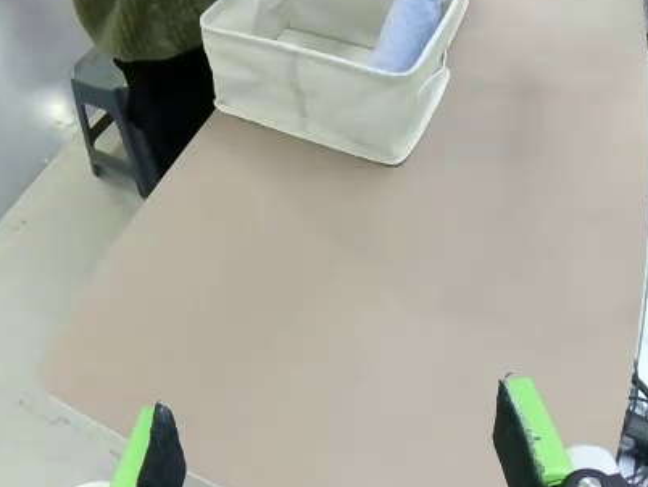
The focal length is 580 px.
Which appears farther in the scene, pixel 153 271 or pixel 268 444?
pixel 153 271

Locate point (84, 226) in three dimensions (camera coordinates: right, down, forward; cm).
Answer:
(-75.7, -5.4, 174.7)

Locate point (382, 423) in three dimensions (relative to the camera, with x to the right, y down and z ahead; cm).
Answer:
(5.8, 17.1, 53.8)

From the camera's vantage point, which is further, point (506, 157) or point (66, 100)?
point (66, 100)

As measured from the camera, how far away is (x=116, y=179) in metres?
1.859

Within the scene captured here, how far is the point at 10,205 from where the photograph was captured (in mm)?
1831

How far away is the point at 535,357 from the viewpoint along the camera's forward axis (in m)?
0.575

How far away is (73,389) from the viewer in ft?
1.812

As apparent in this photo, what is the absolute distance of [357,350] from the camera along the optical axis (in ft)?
1.903

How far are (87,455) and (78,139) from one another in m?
1.177

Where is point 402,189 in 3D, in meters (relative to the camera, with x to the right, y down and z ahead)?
(0.094, -0.065, 0.697)

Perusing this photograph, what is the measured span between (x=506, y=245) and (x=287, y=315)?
263 mm

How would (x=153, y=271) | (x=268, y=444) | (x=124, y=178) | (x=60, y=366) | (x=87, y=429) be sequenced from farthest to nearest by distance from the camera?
(x=124, y=178) → (x=87, y=429) → (x=153, y=271) → (x=60, y=366) → (x=268, y=444)

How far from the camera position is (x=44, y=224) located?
1.756 m

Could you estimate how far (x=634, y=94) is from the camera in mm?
808

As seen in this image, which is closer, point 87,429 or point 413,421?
point 413,421

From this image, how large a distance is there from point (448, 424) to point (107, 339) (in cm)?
36.1

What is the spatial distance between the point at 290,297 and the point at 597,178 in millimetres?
431

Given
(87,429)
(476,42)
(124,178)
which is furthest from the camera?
(124,178)

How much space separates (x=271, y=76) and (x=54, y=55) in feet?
6.893

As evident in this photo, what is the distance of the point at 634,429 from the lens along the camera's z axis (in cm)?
63.3

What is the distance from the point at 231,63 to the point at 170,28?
0.218 metres

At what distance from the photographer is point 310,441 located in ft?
1.733
